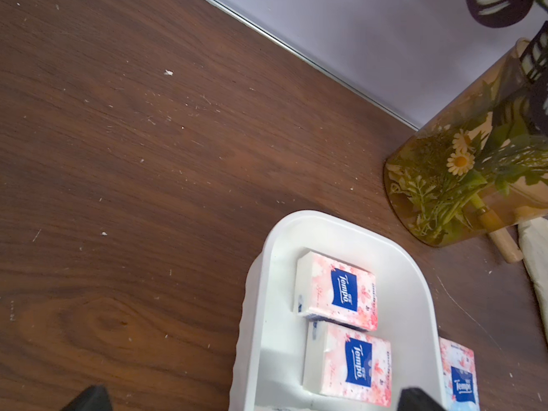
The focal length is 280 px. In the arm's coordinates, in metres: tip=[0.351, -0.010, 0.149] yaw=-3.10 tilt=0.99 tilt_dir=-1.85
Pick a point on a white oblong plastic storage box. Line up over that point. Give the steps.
White oblong plastic storage box: at (272, 338)
Going straight down, the gripper lands at: (182, 386)
Offset right in the image ≈ 0.072 m
Offset up in the image ≈ 0.032 m
Image right, in the arm's axes = (cos(yaw), sin(yaw)) = (cos(-3.10), sin(-3.10)) = (-0.999, -0.042)
Image up, in the arm's axes = (-sin(yaw), cos(yaw)) = (0.042, -0.999)
Move = offset right × image right + offset up × image up = 0.072 × (-0.999, -0.042) + 0.032 × (0.042, -0.999) = (-0.071, -0.035) m
New position = tip + move = (0.351, -0.010) + (-0.071, -0.035) = (0.280, -0.045) m
Distance to move = √((-0.071)² + (-0.035)²) = 0.079 m
Already lined up (within 0.02 m)? 0.079 ≥ 0.02, so no
